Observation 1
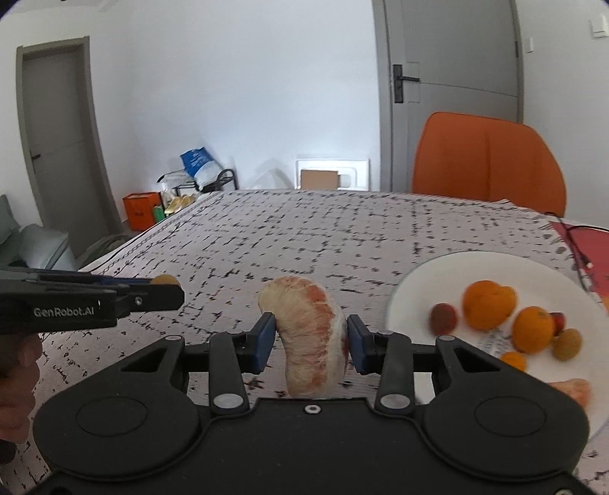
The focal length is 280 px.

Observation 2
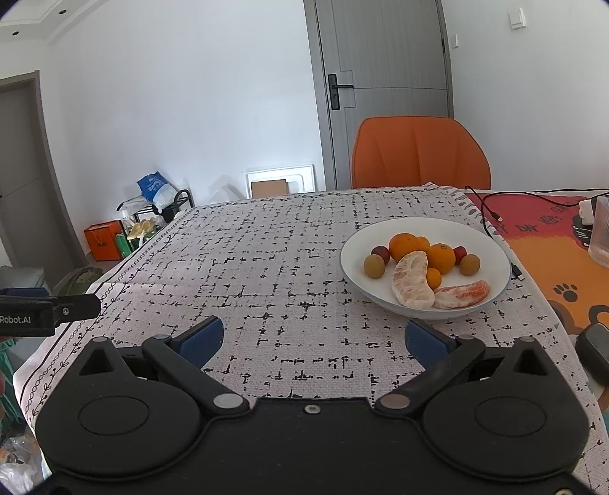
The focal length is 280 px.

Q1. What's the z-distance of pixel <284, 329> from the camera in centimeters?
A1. Approximately 28.7 cm.

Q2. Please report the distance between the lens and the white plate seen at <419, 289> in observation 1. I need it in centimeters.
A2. The camera is 21.8 cm from the white plate seen at <419, 289> in observation 1.

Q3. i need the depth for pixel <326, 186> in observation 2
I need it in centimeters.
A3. 186.0 cm from the camera.

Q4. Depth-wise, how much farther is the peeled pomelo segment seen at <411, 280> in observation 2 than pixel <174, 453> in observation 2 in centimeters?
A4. 25.2 cm farther.

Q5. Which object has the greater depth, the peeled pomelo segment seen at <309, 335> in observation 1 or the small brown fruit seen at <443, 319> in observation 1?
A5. That would be the small brown fruit.

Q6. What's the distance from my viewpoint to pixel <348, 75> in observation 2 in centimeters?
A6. About 149.2 cm.

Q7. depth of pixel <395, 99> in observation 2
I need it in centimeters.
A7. Estimated at 153.8 cm.

